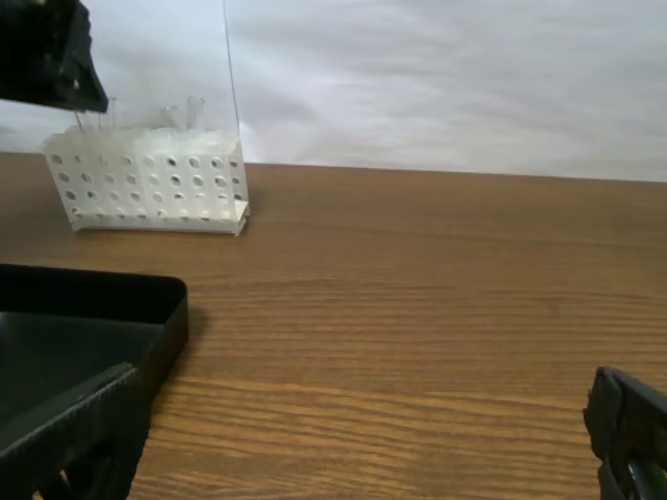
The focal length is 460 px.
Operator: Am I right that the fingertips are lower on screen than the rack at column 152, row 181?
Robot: Yes.
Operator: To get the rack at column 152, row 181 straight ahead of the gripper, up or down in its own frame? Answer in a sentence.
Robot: It's down in the gripper's frame.
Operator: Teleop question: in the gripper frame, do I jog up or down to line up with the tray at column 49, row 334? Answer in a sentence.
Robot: Go down.
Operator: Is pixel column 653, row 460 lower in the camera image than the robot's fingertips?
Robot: Yes.
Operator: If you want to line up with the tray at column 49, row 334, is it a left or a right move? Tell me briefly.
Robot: left
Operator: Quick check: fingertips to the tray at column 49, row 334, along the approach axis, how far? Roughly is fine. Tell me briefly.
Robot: Approx. 0.20 m.
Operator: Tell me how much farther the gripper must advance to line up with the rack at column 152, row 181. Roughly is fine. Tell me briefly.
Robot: Estimated 0.35 m.
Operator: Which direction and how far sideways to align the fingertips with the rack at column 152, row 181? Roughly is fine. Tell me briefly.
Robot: About 0.22 m to the left.
